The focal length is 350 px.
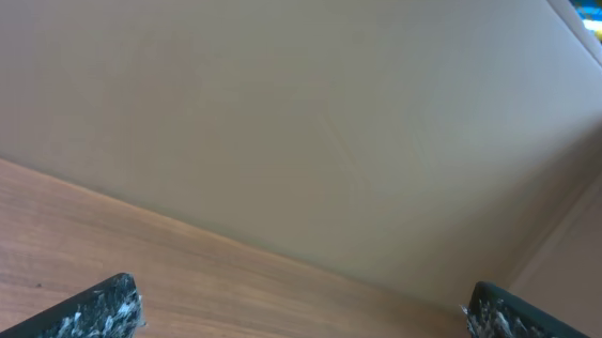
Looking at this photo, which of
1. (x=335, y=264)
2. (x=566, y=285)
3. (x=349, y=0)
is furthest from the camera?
(x=566, y=285)

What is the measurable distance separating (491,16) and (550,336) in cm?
76.5

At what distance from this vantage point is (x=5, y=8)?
1.582 ft

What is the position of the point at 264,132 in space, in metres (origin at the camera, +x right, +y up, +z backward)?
(-0.067, 0.068, -0.641)

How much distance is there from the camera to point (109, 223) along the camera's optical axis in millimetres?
540

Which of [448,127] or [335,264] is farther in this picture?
[335,264]

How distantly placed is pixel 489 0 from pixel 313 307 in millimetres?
669

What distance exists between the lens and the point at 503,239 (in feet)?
3.025

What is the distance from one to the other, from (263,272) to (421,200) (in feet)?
1.309

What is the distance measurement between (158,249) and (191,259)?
0.179ft

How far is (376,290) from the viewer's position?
0.837 m

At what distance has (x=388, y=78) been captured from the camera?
0.665 m

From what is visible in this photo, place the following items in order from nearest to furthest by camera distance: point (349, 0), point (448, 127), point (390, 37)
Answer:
point (349, 0) → point (390, 37) → point (448, 127)

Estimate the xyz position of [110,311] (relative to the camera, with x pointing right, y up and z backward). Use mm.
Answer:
(-45, -34, -83)

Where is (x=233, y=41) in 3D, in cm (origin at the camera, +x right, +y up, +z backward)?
(-11.0, 20.9, -57.1)

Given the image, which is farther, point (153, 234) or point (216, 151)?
point (216, 151)

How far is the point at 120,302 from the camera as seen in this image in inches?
3.44

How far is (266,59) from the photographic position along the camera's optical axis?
595mm

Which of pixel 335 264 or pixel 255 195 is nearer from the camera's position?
pixel 255 195

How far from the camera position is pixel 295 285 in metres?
0.663

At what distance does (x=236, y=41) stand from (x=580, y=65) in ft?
2.535

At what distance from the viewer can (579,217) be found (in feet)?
3.053

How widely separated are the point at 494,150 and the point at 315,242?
47.0cm
